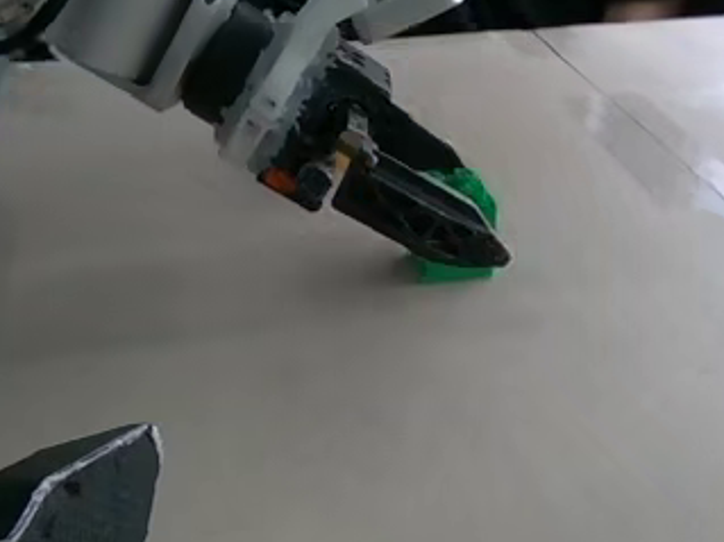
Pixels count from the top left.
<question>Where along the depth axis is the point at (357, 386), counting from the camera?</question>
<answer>Looks like 339 mm.</answer>
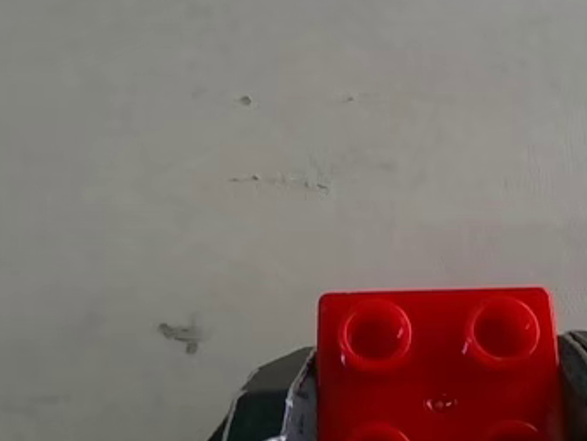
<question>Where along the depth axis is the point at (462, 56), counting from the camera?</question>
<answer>Looks like 144 mm.</answer>
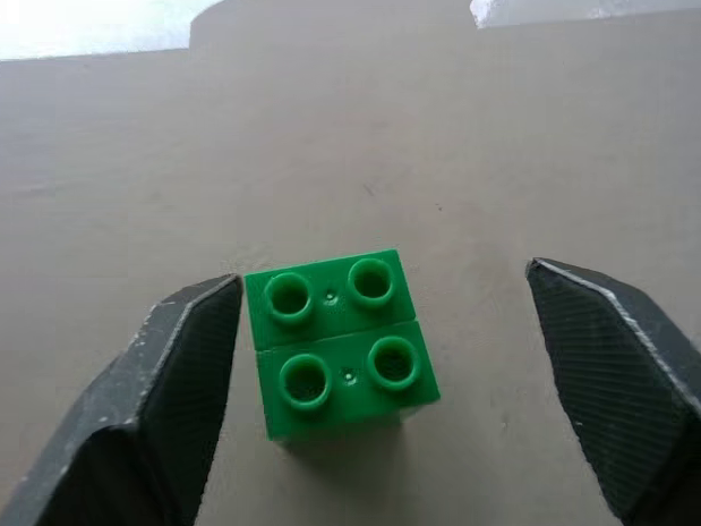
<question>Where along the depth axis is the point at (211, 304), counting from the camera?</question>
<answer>Looks like 83 mm.</answer>
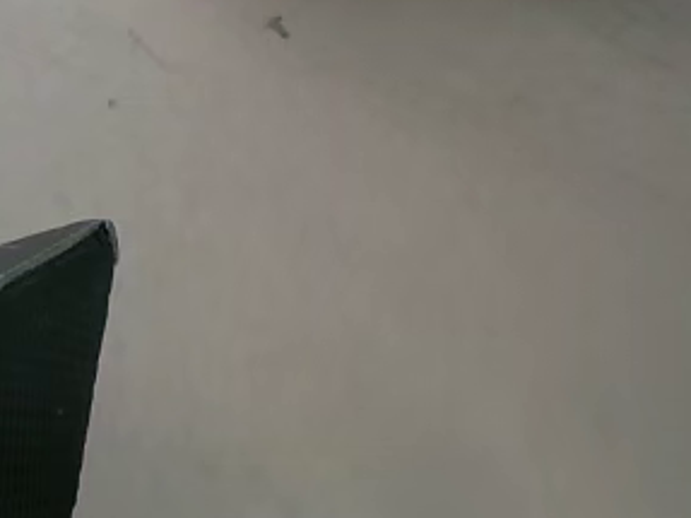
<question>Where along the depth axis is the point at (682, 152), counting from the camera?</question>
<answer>Looks like 241 mm.</answer>
